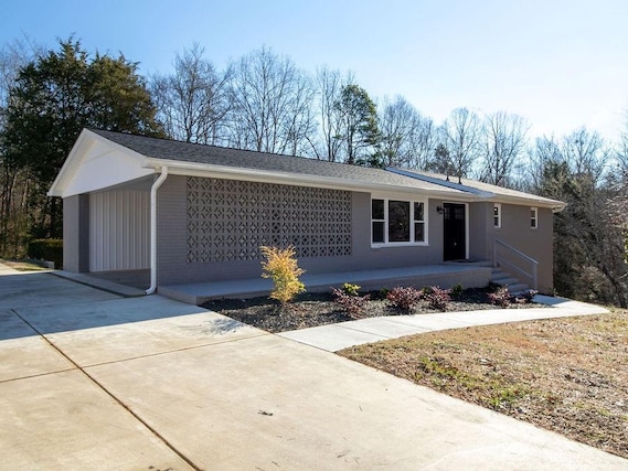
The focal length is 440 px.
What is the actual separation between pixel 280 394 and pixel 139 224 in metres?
11.6

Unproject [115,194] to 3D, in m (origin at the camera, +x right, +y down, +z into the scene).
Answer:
(-6.27, -1.29, 13.63)

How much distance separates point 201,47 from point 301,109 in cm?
765

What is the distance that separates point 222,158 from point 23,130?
52.5ft

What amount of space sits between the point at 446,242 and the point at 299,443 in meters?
13.6

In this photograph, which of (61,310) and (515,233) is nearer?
(61,310)

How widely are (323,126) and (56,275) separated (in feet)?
68.4

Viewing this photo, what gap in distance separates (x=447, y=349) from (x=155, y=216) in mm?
6013

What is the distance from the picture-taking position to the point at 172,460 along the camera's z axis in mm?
2673

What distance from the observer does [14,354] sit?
15.4 ft

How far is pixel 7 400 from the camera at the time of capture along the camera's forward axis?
345 cm

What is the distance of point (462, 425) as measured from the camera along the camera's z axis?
341 cm

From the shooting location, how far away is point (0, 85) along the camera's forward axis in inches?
981

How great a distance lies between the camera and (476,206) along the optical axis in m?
15.7

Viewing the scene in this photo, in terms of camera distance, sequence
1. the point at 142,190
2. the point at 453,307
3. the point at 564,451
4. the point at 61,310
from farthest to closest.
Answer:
the point at 142,190
the point at 453,307
the point at 61,310
the point at 564,451

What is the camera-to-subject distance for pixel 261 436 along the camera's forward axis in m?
3.07

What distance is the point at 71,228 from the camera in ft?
45.7

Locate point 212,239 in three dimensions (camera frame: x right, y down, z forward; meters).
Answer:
(-2.25, 0.10, 9.63)

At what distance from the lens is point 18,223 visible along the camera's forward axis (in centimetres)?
2476

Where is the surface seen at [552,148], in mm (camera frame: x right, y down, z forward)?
(17604, -6447, 32875)

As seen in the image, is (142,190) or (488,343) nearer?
(488,343)

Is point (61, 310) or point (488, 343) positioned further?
point (61, 310)

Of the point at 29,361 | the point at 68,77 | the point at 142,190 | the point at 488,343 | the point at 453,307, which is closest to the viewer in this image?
the point at 29,361
